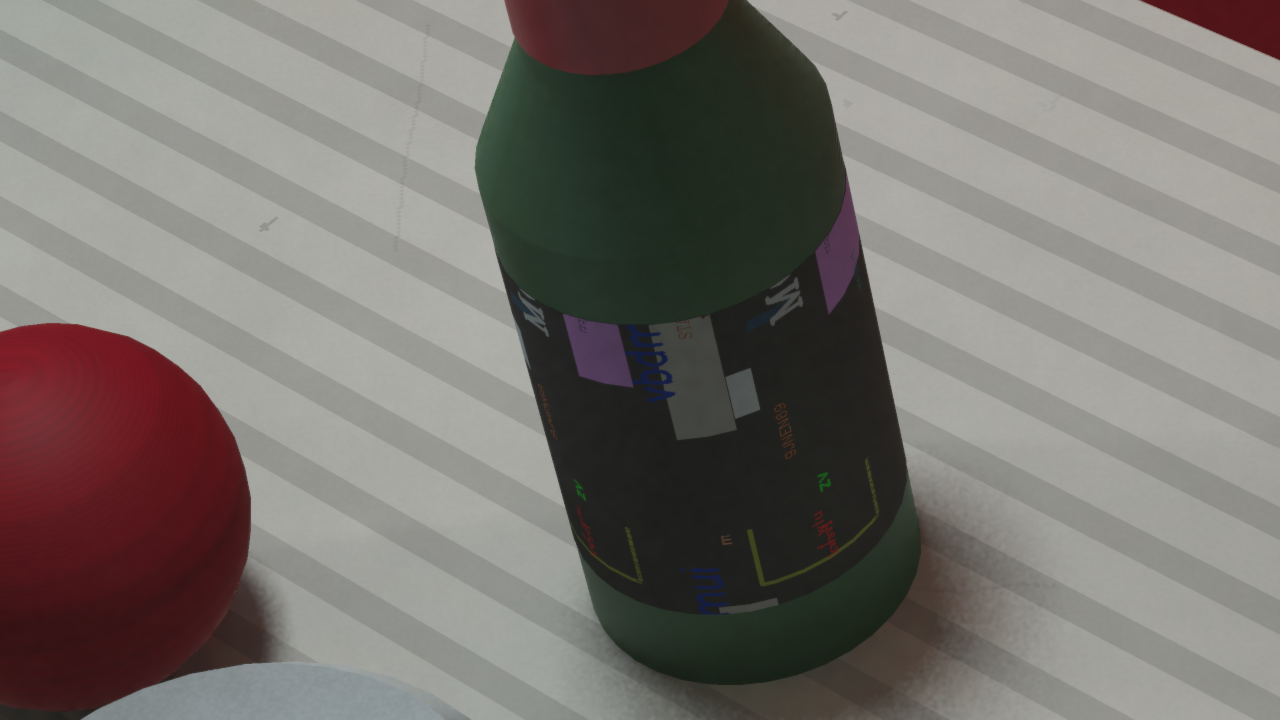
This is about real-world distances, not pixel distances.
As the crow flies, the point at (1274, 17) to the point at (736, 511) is 363 millimetres.
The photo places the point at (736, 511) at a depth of 711 millimetres.
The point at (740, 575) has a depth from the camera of 719 millimetres.
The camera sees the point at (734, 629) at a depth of 727 millimetres.
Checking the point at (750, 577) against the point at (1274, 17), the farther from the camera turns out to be the point at (1274, 17).
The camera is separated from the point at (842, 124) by 820 millimetres.
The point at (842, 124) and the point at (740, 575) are 124 millimetres apart.
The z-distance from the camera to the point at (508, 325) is 800 millimetres.
